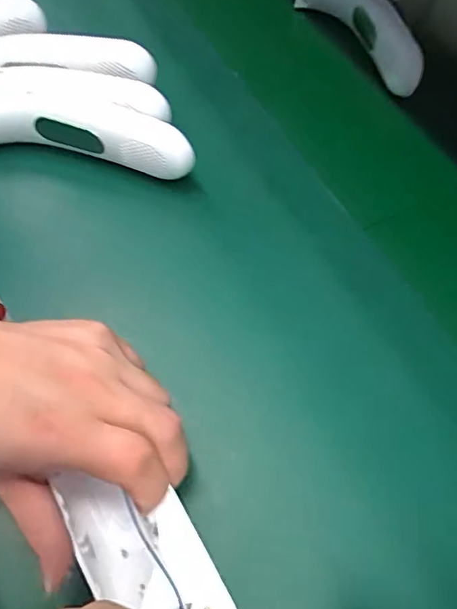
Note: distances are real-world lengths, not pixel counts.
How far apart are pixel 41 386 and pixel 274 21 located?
56.2 cm

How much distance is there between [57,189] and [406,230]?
0.29 meters

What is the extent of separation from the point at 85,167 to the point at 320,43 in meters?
0.35

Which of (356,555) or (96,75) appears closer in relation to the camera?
(356,555)

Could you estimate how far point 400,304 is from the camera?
1.219 feet

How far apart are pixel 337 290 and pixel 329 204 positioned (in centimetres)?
7.1

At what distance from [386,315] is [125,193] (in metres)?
0.23

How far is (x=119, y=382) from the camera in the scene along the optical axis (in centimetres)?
24.9

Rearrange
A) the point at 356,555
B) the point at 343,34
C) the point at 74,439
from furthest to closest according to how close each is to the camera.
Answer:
the point at 343,34, the point at 356,555, the point at 74,439

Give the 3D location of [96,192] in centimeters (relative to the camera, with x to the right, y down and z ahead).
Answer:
(-10.7, -9.2, 40.3)

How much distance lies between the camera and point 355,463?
32.3cm

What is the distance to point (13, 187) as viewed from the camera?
16.24 inches

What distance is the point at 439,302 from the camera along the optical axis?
1.220ft

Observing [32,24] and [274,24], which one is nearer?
[32,24]

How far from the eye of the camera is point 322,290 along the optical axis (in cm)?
37.1

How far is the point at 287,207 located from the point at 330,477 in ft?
0.67

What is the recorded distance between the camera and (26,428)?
0.726ft

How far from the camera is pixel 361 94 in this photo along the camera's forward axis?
60.4 cm

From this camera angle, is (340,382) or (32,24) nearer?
(340,382)

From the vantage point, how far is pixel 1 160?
0.41 m

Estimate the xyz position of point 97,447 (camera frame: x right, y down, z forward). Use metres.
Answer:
(-0.055, 0.061, 0.215)

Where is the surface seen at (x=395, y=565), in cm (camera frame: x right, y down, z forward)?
(9.8, 15.3, 28.5)

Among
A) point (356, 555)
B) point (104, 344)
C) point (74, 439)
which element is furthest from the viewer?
point (356, 555)
